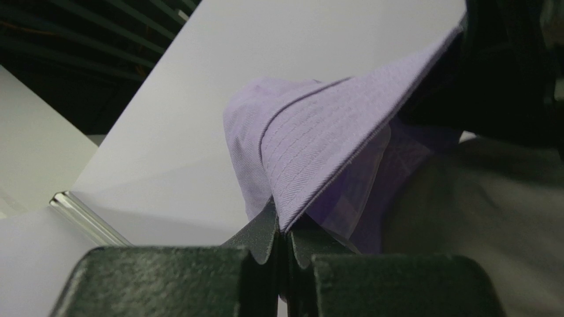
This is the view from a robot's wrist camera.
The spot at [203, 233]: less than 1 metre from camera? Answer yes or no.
yes
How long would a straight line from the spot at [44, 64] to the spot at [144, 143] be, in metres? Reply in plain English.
The distance of the spot at [44, 64] from the spot at [144, 143] is about 1.99 metres.
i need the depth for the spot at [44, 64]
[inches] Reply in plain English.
Along the camera's viewing axis, the spot at [44, 64] is 76 inches out.
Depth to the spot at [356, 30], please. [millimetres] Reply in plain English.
Measured from the camera, the spot at [356, 30] is 554 millimetres away.
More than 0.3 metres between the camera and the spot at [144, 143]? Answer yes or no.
yes
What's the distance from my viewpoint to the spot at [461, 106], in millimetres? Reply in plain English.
Looking through the camera, the spot at [461, 106] is about 142 millimetres away.
